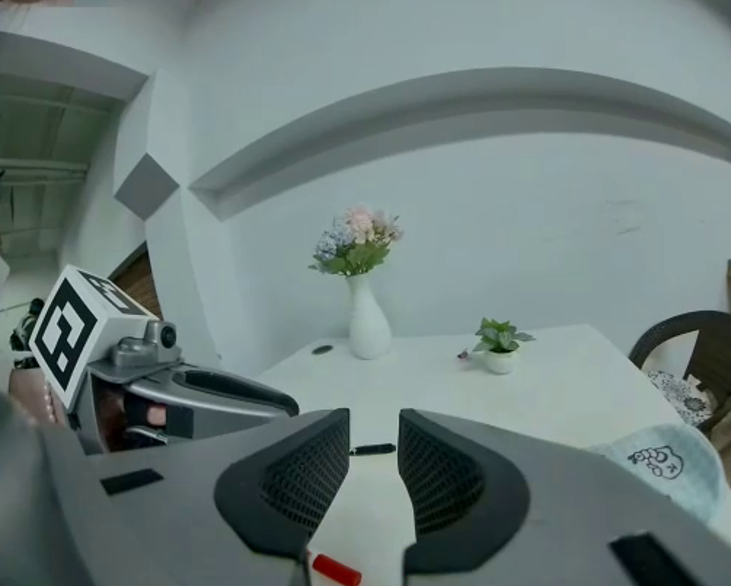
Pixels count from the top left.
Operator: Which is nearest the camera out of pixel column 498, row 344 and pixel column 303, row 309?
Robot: Pixel column 498, row 344.
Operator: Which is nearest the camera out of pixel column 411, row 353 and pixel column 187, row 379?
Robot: Pixel column 187, row 379.
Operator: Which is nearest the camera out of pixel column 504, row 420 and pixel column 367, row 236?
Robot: Pixel column 504, row 420.
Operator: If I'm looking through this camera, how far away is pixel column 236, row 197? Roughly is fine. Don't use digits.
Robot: Eighty-three centimetres.
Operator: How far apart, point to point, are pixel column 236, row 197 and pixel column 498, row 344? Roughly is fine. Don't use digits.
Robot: One hundred five centimetres.
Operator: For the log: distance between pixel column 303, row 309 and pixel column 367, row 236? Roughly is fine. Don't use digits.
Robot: Fifty-two centimetres.
